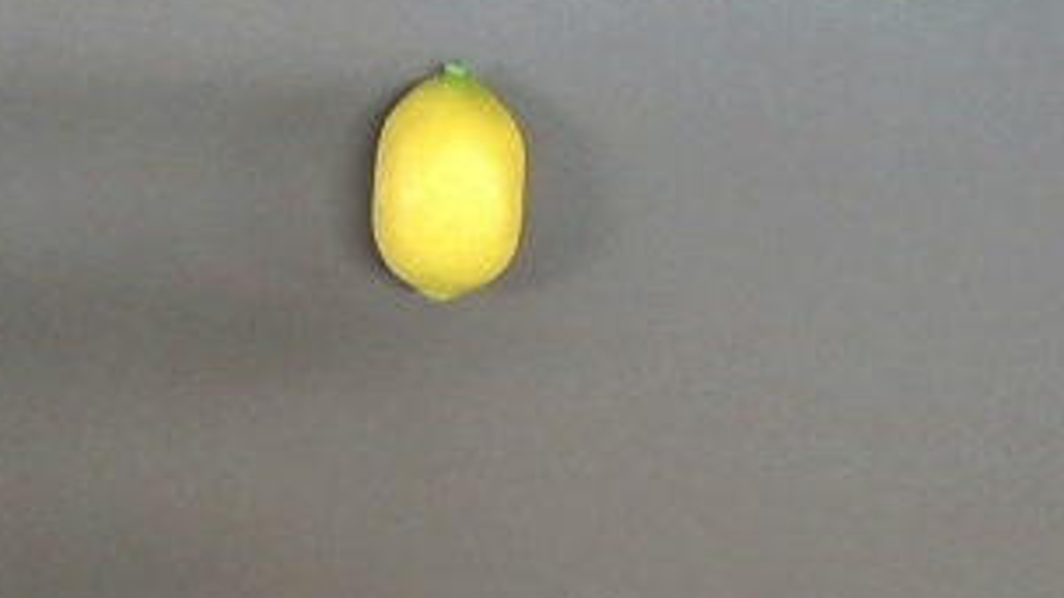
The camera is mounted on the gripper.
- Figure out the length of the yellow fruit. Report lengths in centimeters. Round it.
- approximately 9 centimeters
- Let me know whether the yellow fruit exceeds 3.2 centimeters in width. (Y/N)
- Y
